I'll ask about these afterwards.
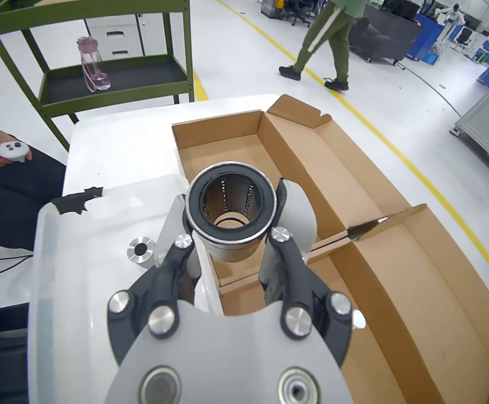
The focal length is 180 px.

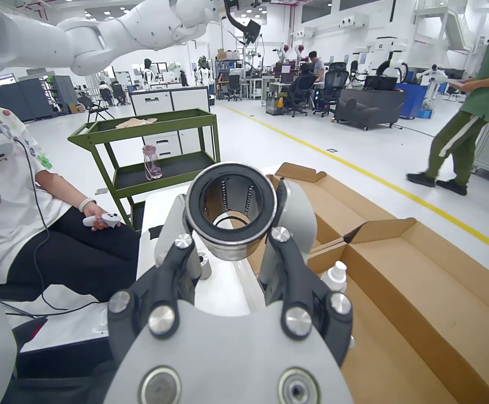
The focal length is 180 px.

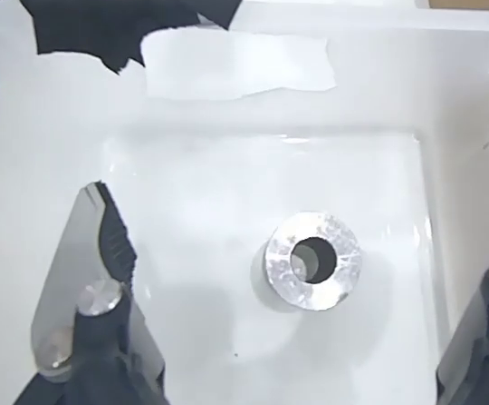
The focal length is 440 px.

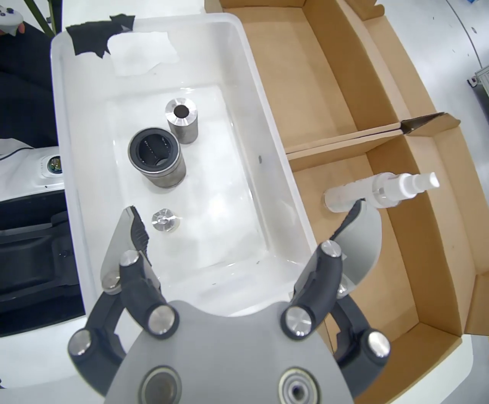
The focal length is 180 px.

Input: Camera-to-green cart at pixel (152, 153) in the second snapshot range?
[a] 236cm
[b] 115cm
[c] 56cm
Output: [b] 115cm
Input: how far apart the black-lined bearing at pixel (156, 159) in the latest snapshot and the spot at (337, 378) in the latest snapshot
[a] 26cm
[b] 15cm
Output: [a] 26cm
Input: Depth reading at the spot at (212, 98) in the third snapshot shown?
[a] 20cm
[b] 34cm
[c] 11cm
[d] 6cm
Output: [a] 20cm
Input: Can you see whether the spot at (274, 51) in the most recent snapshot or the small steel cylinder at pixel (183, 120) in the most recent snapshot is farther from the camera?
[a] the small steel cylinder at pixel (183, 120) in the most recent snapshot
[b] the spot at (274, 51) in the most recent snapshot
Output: [b] the spot at (274, 51) in the most recent snapshot
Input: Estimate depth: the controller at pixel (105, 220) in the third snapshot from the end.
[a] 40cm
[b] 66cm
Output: [b] 66cm
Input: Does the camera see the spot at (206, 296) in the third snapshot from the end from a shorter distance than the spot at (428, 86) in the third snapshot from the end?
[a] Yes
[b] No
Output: [a] Yes
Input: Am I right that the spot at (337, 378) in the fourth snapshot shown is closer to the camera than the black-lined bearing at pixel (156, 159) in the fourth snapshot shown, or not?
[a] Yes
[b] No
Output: [a] Yes
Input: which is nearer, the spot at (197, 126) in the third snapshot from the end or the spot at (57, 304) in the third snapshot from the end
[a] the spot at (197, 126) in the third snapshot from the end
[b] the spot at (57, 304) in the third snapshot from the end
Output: [b] the spot at (57, 304) in the third snapshot from the end
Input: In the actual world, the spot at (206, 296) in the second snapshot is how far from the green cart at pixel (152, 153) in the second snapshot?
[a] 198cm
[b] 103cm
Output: [b] 103cm
